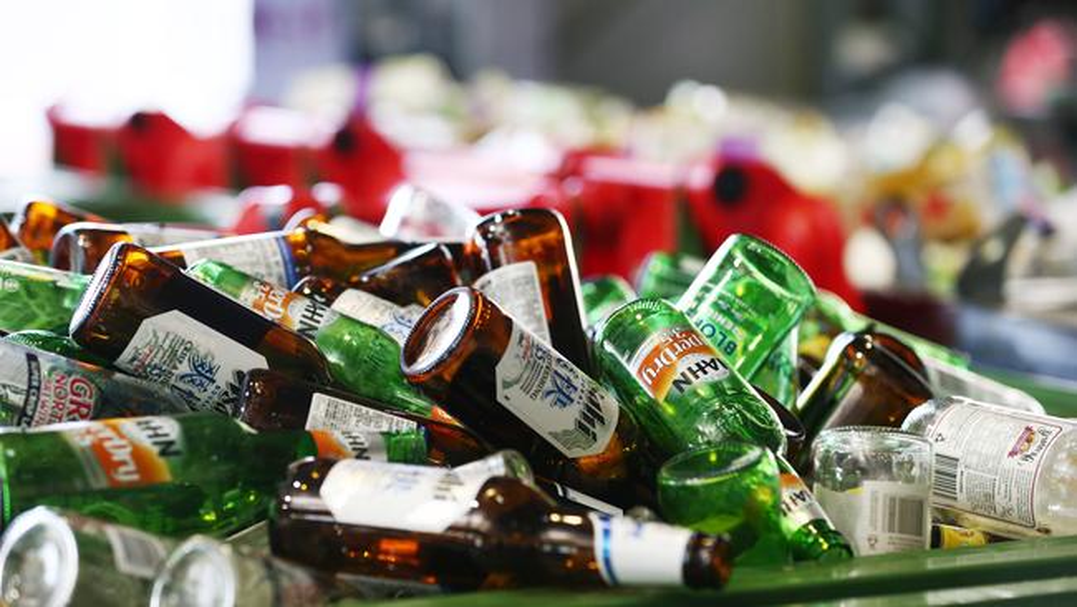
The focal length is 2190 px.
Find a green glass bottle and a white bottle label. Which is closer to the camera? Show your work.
Green glass bottle: pixel (327, 332), depth ≈ 122.9 cm
White bottle label: pixel (403, 493), depth ≈ 104.2 cm
Depths: 104.2 < 122.9
Answer: white bottle label
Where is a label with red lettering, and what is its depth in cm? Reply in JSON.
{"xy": [126, 450], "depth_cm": 107.8}
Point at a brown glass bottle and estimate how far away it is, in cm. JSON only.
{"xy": [489, 539], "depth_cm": 102.7}
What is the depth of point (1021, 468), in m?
1.169
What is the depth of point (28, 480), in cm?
106.6
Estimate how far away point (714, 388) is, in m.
1.154
